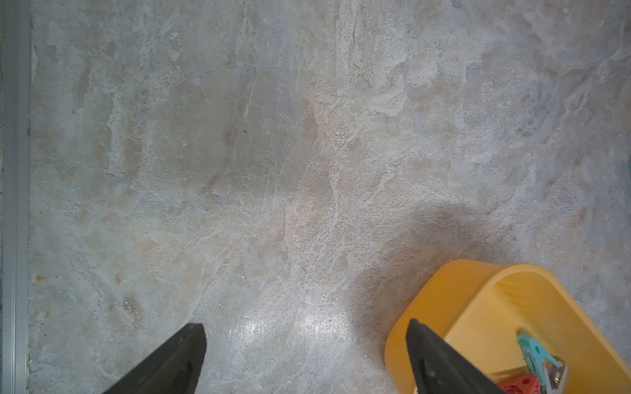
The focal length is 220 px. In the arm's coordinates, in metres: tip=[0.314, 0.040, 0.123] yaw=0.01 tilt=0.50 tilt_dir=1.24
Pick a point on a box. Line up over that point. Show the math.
Box: at (444, 290)
Spot straight below the gripper: (286, 263)
Offset right in the image ≈ 0.135 m
Offset up in the image ≈ -0.021 m
Image right, in the arm's axes = (cos(yaw), sin(yaw)) = (cos(0.01), sin(0.01)) = (1.000, 0.010)
Image up, in the arm's axes = (-sin(yaw), cos(yaw)) = (-0.010, 1.000)
Move = offset right × image right + offset up × image up = 0.135 × (1.000, 0.010) + (-0.021) × (-0.010, 1.000) = (0.135, -0.020) m
Goal = tip + move = (0.314, 0.040) + (0.135, -0.020) = (0.449, 0.020) m
Distance to move = √(0.135² + (-0.020)²) = 0.136 m
Already lined up (within 0.02 m)? 0.136 ≥ 0.02, so no
